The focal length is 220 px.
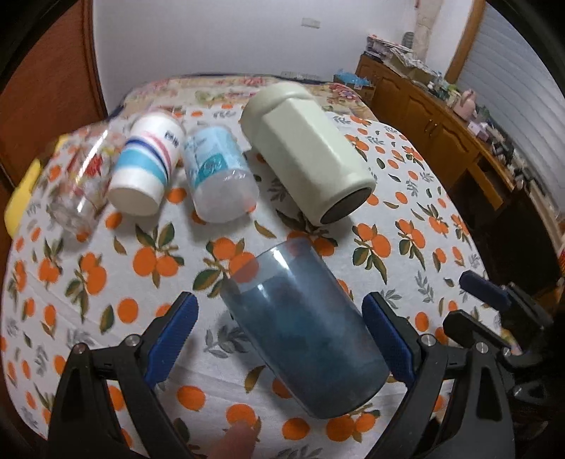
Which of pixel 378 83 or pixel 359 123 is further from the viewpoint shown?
pixel 378 83

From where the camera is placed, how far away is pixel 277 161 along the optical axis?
0.19m

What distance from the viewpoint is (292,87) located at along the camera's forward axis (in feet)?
0.59

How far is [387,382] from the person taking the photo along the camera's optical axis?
136 mm

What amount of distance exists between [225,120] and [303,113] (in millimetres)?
162

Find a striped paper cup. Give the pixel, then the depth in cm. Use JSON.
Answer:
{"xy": [145, 170], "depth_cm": 14.6}

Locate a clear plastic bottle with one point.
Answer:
(219,177)

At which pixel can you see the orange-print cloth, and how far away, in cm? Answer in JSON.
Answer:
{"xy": [106, 268], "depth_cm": 14.4}

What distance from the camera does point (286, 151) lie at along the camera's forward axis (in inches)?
6.77

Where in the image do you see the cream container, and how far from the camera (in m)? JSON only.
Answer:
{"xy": [307, 155], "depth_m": 0.162}

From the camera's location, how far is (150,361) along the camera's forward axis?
2.33 inches

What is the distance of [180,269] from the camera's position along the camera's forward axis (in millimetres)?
160

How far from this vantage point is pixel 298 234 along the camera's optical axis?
0.650 ft

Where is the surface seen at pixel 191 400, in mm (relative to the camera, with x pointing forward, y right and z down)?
(110, -63, 116)

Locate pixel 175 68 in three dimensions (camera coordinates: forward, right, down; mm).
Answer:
(1359, -958, -1511)

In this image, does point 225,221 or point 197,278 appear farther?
point 225,221

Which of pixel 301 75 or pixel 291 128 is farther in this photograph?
pixel 301 75

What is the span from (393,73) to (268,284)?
1.99 meters

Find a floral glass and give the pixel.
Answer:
(81, 184)

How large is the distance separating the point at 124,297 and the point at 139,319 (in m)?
0.02

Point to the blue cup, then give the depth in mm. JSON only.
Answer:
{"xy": [304, 353], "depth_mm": 95}

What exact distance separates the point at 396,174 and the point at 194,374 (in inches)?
13.55

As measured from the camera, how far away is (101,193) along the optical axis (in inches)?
6.15
